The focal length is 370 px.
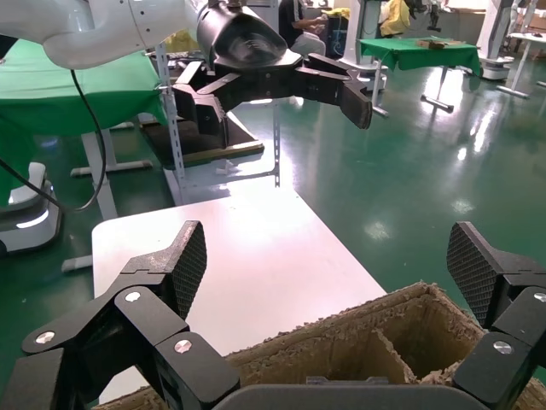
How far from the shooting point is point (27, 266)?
1.81 metres

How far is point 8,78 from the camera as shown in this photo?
1.46 metres

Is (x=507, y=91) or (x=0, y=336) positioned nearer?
(x=0, y=336)

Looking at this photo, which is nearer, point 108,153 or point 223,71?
point 223,71

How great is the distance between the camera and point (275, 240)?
97.7 centimetres

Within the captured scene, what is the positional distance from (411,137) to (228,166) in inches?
78.76

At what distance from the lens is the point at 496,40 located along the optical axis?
4.71m

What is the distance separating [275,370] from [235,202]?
76.3cm

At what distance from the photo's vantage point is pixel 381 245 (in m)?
1.98

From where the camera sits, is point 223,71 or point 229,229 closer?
point 223,71

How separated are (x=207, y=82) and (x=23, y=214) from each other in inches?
75.68

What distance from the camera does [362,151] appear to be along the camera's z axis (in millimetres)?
2951

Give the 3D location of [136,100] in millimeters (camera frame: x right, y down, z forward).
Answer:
(-482, -370, 1360)

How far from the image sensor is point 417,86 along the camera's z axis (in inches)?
175.49

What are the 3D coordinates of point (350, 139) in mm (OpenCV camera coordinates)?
(661, -557, 3146)

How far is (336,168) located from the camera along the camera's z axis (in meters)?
2.71

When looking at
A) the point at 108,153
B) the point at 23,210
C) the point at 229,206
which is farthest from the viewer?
the point at 108,153

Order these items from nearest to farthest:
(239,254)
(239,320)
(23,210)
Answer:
(239,320) → (239,254) → (23,210)

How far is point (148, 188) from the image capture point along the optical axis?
2290mm

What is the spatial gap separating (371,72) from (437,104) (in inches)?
33.19

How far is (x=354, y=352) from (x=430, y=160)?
2.70m

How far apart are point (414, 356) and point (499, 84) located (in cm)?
540.8

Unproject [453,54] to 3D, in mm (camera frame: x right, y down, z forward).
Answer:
(1595, -1333, 3174)
